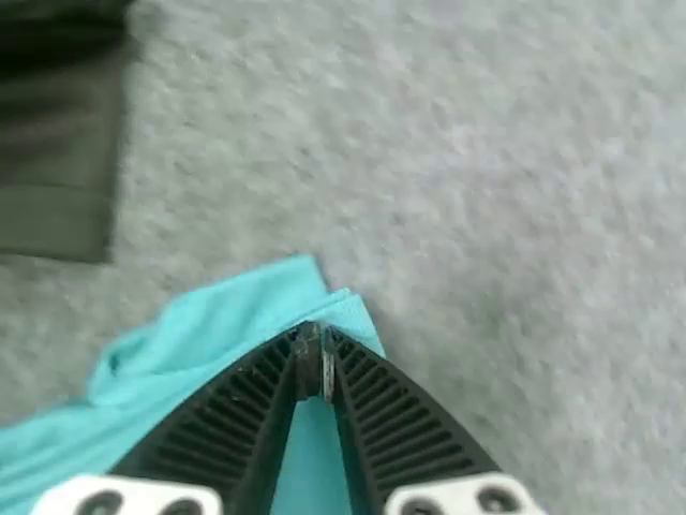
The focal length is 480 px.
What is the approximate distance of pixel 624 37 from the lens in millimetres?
183

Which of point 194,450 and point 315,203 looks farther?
point 315,203

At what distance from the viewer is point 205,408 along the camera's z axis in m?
0.094

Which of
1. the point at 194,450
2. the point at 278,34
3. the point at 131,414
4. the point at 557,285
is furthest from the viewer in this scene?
the point at 557,285

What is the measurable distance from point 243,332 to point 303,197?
4.3 cm

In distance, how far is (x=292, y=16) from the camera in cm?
14.6

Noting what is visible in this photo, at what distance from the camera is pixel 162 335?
0.126 metres

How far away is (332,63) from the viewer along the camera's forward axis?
5.87 inches

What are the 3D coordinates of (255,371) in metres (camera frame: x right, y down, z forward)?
(-0.022, 0.025, 0.108)

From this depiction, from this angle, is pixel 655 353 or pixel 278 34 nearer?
pixel 278 34

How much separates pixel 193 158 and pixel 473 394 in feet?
0.372

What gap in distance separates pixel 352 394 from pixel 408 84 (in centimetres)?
10.1

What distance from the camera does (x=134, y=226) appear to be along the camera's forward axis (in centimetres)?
13.2

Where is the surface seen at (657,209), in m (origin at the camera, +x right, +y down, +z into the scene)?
(0.115, -0.018, 0.183)

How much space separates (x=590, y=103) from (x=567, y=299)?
7.2 centimetres

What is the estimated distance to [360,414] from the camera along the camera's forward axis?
0.098 metres

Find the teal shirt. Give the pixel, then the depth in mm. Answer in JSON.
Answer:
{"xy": [181, 355], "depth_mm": 126}

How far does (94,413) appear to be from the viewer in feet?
0.388
